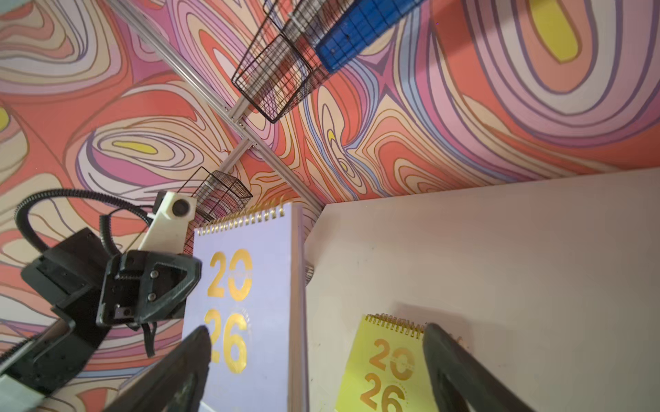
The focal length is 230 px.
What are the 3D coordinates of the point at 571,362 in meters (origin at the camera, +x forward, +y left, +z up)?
(0.259, -0.284, -0.164)

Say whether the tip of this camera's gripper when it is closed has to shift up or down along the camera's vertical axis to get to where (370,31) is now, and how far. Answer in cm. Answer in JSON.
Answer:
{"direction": "up", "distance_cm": 20.1}

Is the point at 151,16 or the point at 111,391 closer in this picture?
the point at 111,391

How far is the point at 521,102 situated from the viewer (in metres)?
0.36

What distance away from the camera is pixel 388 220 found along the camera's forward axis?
619mm

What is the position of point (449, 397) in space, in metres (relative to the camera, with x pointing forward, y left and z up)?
(0.082, -0.047, -0.064)

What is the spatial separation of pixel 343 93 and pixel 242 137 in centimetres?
43.6

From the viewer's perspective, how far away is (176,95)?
718 millimetres

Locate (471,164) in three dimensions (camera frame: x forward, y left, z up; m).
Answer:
(0.479, -0.317, 0.081)

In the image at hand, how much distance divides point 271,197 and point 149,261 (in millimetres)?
629

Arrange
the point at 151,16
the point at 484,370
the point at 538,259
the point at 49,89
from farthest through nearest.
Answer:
the point at 151,16 → the point at 49,89 → the point at 538,259 → the point at 484,370

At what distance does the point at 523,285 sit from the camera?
1.086 ft

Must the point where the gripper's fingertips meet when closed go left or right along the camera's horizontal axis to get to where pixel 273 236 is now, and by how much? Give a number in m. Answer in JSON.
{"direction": "left", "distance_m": 0.033}

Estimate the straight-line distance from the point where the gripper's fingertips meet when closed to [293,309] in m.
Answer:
0.05

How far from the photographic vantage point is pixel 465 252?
0.42 metres

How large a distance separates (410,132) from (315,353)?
0.50 meters

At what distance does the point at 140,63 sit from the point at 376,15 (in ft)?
2.53

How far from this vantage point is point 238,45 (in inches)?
22.61

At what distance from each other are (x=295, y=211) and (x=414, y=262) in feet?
1.32

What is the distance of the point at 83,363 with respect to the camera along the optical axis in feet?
0.91

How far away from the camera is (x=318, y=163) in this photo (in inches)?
30.83

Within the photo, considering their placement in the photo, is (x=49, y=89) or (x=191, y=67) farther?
(x=191, y=67)

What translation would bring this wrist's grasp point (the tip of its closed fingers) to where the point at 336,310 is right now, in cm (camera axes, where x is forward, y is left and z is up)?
(45.5, -4.2, -18.1)

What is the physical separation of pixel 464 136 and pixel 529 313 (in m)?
0.29

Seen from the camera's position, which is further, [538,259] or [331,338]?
[331,338]

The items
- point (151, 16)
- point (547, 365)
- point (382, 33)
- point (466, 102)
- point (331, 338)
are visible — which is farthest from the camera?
point (151, 16)

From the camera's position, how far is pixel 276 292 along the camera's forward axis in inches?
5.91
